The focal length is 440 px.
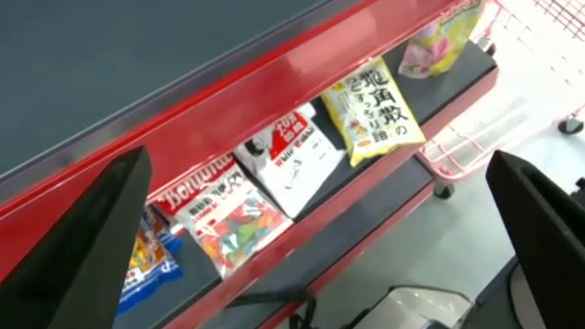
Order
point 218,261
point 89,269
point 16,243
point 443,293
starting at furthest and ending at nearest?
point 443,293
point 218,261
point 16,243
point 89,269

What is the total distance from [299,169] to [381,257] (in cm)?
63.9

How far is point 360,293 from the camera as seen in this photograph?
1.133 metres

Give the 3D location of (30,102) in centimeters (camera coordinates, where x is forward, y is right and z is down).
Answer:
(20.2, -12.2, -2.8)

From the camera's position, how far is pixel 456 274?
4.003 ft

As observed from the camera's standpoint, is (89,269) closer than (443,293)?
Yes

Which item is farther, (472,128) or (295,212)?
(472,128)

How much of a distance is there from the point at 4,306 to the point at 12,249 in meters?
0.134

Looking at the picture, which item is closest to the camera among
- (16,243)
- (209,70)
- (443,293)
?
(16,243)

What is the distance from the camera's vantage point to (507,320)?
32.4 centimetres

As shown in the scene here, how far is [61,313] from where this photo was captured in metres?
0.074

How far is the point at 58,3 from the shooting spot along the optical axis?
0.235 m

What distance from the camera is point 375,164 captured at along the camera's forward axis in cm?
69.9

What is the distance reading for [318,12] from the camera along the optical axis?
0.817 ft

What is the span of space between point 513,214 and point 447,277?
3.928 feet

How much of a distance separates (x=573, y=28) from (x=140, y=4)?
0.788 meters

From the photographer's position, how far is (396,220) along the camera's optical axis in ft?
3.830

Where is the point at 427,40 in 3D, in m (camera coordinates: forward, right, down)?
(0.725, 0.219, -0.200)

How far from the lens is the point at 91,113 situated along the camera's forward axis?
0.201m

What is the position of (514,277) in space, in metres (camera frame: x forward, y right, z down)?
(0.344, 0.176, 0.089)

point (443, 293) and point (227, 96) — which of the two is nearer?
point (227, 96)

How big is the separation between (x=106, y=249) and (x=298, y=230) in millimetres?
562

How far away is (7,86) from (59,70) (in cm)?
2.4
